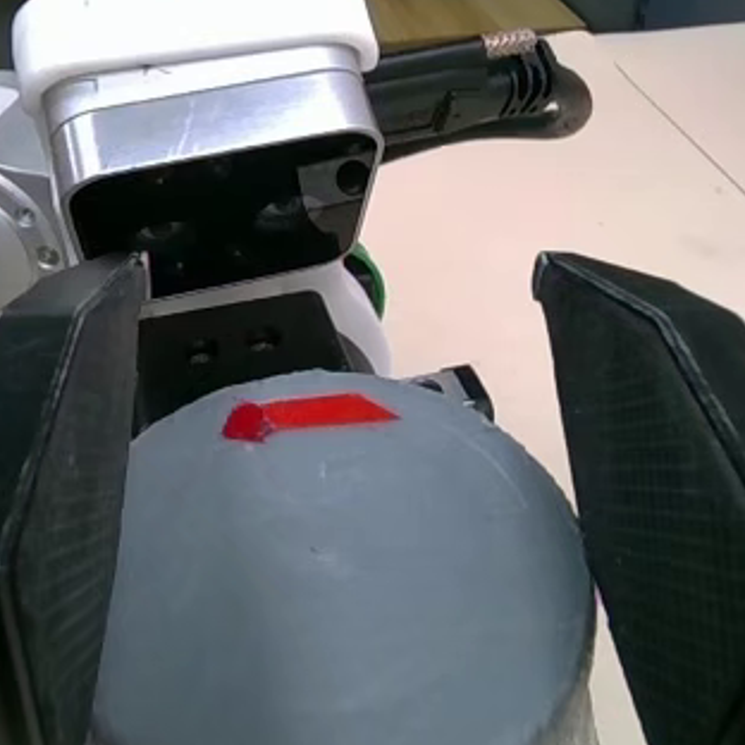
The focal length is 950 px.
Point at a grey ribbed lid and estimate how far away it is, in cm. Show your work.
Pixel: (337, 574)
Edge pixels: (113, 601), (593, 601)
Apparent size = 593 - 113 = 480 px
True size: about 4.2 cm
Distance = focal length * true size / apparent size = 950 * 4.2 / 480 = 8.3 cm
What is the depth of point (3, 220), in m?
0.216
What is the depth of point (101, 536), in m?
0.083
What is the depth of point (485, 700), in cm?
7.4
